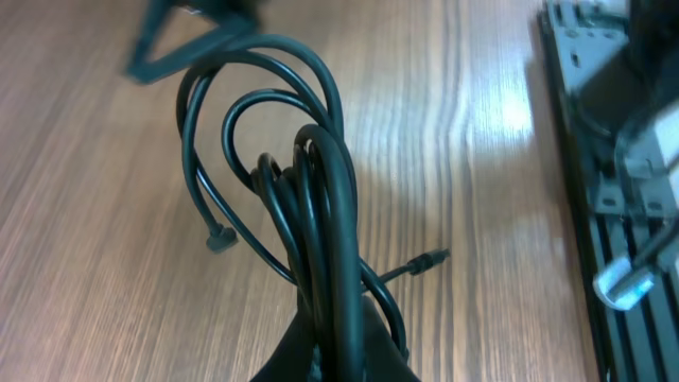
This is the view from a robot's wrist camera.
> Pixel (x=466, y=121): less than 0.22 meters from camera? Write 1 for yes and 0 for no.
0
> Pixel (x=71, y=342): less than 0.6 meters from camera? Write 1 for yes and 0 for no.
1
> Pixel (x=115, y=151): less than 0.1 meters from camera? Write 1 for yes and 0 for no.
0
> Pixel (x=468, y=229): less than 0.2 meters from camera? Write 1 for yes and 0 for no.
0
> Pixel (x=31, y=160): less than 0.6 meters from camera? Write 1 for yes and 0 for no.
1
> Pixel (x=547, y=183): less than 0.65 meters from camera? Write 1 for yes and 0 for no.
1
